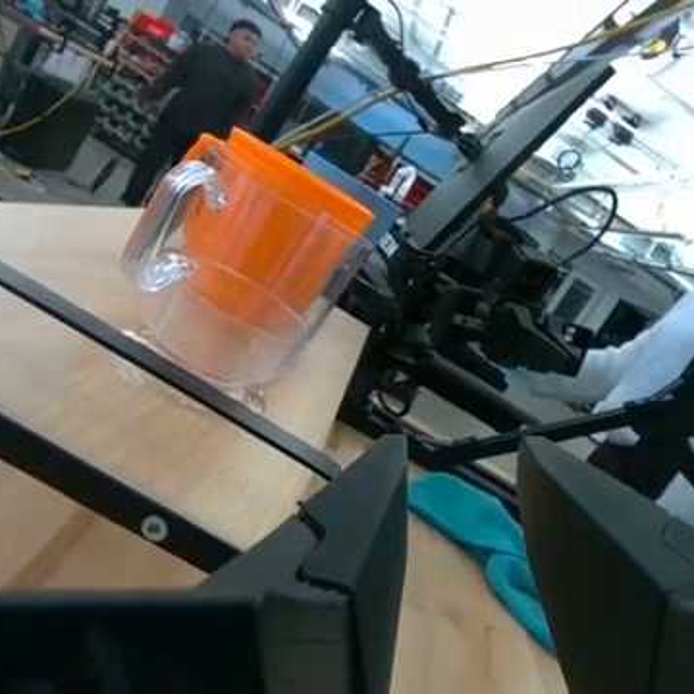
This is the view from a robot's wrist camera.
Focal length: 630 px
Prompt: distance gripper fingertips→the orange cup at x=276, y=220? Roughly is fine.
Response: ~9 in

